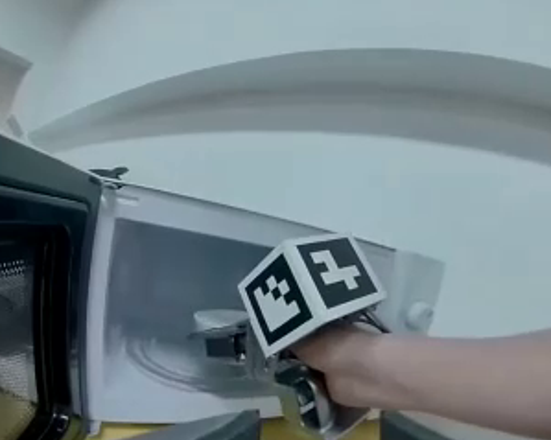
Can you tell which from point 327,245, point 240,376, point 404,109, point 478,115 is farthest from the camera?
point 404,109

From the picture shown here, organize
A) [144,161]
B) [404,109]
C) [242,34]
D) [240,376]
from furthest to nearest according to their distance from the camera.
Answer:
[144,161], [242,34], [404,109], [240,376]

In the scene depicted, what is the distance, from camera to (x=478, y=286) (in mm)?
543

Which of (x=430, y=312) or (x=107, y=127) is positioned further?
(x=107, y=127)

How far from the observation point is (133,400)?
24.5 cm

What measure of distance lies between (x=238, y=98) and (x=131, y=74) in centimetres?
63.7

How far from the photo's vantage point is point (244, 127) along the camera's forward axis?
1.034 meters

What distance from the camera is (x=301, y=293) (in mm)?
173

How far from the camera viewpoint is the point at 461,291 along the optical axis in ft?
1.841

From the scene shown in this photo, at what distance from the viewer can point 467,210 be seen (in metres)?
0.597

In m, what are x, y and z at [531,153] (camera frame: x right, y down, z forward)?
(0.633, -0.203, 0.537)

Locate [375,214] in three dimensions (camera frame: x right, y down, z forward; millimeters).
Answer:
(265, -20, 720)

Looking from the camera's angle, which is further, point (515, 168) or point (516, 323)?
point (515, 168)

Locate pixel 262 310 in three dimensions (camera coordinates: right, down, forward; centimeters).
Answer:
(-1.1, 6.5, 19.7)

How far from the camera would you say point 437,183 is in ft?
2.133

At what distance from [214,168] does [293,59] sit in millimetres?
476

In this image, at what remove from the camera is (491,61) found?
50.4cm

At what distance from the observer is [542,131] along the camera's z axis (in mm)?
529

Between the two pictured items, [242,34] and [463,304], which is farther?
[242,34]

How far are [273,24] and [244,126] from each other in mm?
357

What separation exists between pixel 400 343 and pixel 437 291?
0.226 m

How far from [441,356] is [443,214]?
0.579 m

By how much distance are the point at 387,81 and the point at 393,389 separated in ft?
2.709
